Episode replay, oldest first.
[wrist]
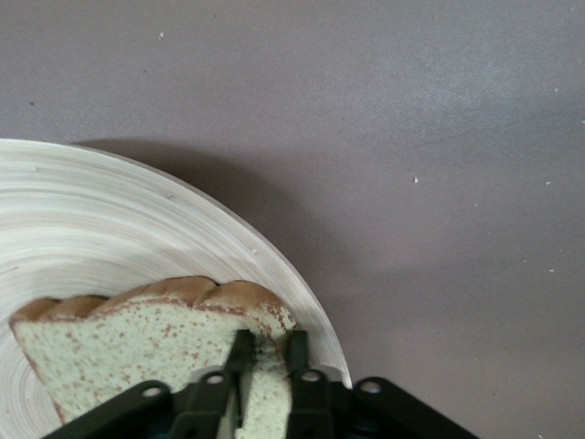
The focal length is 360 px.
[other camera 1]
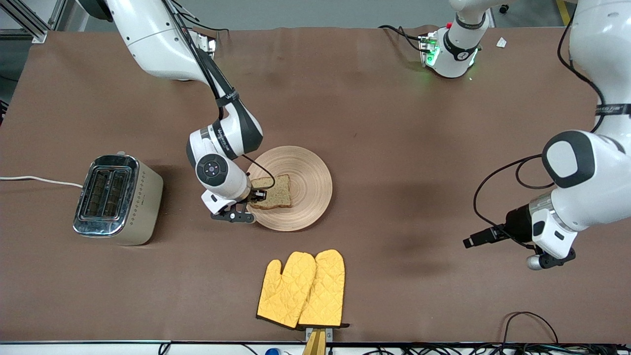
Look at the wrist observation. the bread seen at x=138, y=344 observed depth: 0.17 m
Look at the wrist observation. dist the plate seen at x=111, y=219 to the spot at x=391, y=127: 0.15 m
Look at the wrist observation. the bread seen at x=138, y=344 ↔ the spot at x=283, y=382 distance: 0.07 m
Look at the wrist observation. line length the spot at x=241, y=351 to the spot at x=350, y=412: 0.05 m
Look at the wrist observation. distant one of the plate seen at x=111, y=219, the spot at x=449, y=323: the spot at x=449, y=323
